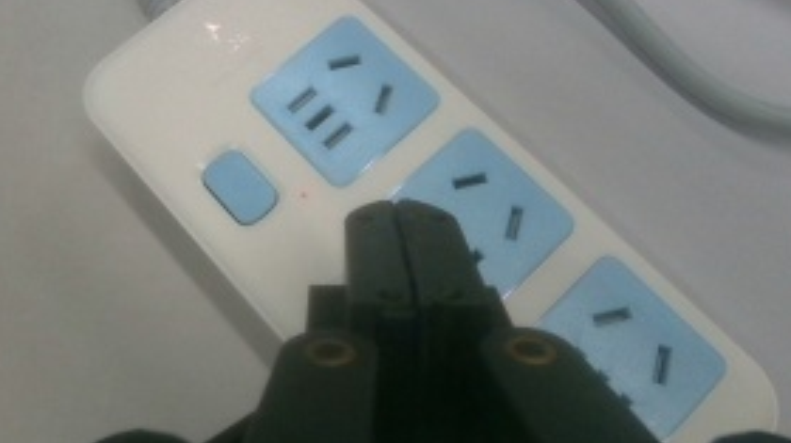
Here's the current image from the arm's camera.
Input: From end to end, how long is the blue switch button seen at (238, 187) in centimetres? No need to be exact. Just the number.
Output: 2
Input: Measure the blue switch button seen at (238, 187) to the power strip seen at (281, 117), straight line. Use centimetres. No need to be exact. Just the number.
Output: 2
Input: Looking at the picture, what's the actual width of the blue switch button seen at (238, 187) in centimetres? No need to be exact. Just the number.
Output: 1
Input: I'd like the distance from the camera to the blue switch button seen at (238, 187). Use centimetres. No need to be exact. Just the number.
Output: 14
